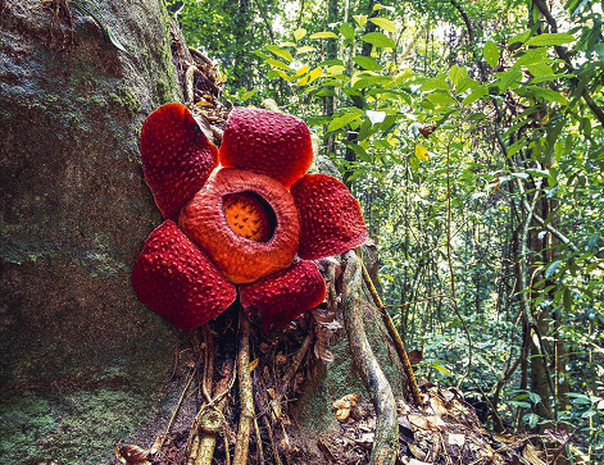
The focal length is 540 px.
**Question:** Judging by depth only, is the central disc of flower near (243, 224) nearer to the viewer than pixel (40, 160)? Answer yes or no.
**Answer:** no

**Question:** Along the viewing direction, how far away is the rafflesia flower near (237, 219)?
**Answer:** 1.31 m

**Question:** Does the camera see pixel (68, 150) from a shorter distance than pixel (289, 393)? Answer yes or no.
**Answer:** yes

**Question:** distance from camera to pixel (135, 356)?
**Answer:** 1.21 m

**Question:** Determine the distance from pixel (135, 356) to pixel (40, 160).
**Answer:** 0.47 m

**Question:** Now find how far the central disc of flower near (243, 224) is from the dead twig near (173, 416).
**Answer:** 0.47 m

**Question:** Checking: how far is the red flower lobe near (180, 279) from my camera right now?
**Answer:** 1.17 m

